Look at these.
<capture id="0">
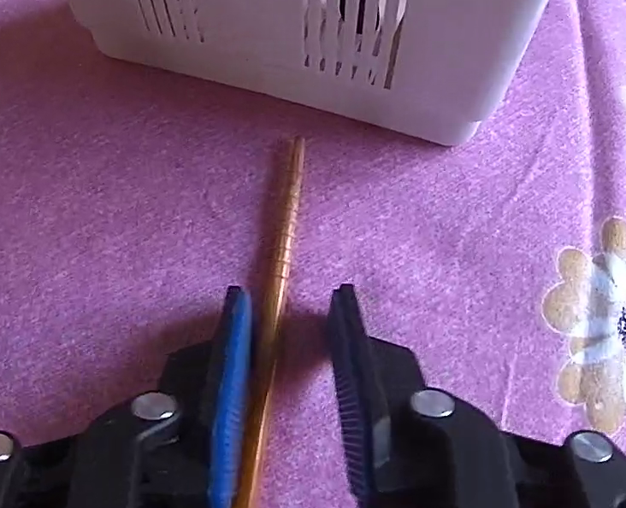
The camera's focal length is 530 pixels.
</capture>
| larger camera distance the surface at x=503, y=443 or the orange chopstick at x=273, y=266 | orange chopstick at x=273, y=266 |
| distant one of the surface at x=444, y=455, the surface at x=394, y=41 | surface at x=394, y=41 |
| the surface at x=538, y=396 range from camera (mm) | 125 |
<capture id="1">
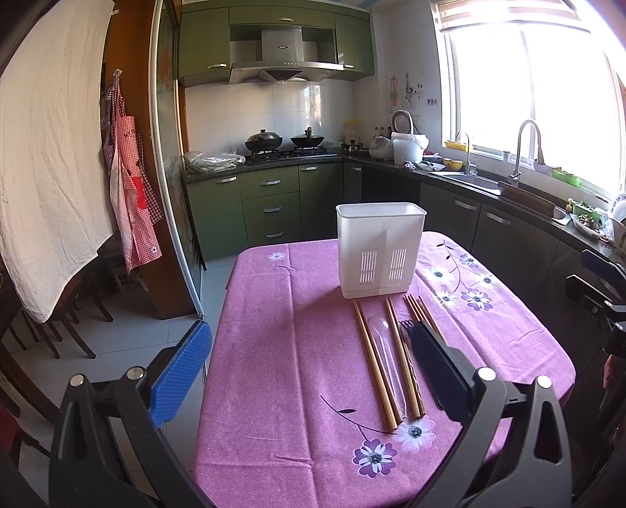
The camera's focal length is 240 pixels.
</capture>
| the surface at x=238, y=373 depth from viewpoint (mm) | 292 |
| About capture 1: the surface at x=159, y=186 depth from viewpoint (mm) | 997 |
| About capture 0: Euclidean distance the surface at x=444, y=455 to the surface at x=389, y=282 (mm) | 68 |
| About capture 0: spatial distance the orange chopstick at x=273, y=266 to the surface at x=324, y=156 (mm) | 37 |
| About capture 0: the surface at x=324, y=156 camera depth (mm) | 150 |
